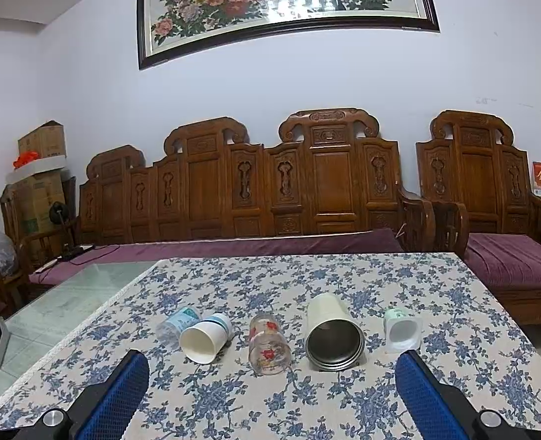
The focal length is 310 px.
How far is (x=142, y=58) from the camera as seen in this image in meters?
1.704

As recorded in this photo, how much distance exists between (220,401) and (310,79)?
5.170ft

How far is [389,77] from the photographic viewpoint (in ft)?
4.695

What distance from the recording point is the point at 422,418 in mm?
76

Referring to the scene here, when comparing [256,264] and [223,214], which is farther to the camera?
[223,214]

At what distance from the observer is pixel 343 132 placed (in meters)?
1.527

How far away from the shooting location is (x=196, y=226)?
5.642 ft

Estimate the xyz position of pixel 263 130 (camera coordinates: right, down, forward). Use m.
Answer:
(-0.041, -0.503, 1.650)

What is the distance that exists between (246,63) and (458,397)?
1.810 meters

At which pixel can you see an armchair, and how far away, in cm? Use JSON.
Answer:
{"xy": [516, 233], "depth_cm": 125.1}

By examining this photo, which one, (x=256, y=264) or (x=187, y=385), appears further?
(x=256, y=264)

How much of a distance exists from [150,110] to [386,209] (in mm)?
1532

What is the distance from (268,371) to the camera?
1.425 feet

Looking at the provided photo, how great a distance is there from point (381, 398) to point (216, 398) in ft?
0.788

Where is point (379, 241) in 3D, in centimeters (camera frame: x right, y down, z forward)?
(49.7, 8.8, 132.3)

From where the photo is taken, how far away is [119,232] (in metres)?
1.870

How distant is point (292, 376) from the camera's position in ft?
1.371
